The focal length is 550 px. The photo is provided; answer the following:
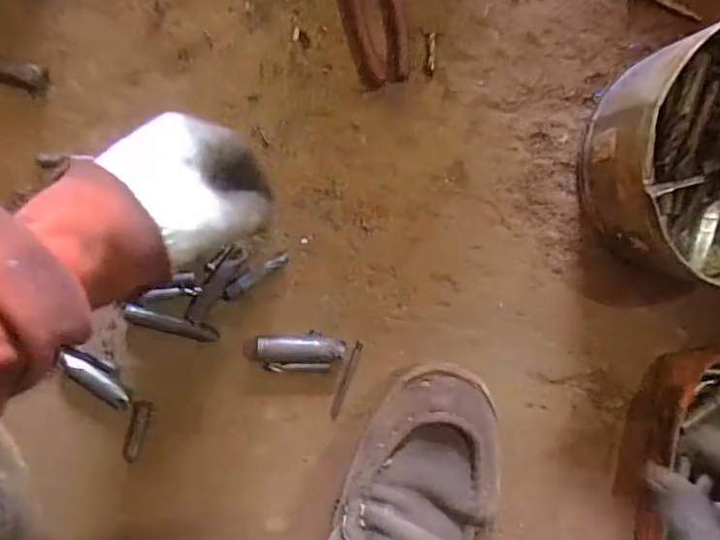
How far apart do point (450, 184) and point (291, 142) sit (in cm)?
13.0

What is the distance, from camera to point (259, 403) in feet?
1.452

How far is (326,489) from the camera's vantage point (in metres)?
0.436

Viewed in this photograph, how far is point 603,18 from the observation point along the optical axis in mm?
426

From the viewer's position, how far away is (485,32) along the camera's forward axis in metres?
0.422

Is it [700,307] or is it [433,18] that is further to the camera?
[700,307]

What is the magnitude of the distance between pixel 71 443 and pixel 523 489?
1.195ft

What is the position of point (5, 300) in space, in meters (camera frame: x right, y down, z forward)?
(-0.147, 0.013, 0.228)

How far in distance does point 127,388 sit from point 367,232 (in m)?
0.225

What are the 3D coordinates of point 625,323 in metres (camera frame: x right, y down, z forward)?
(0.222, 0.045, 0.458)

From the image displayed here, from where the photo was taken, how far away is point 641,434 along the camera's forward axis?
470 mm

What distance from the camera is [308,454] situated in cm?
43.9

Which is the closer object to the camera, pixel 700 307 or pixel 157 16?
pixel 157 16

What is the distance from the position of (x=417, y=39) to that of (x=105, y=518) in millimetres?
444

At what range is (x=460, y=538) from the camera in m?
0.403

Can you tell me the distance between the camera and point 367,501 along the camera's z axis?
0.386 meters

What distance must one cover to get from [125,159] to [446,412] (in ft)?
0.892

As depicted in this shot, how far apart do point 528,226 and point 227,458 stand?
12.17 inches

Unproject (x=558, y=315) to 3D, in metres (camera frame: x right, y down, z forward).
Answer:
(0.165, 0.038, 0.455)

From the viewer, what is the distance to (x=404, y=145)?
1.410ft
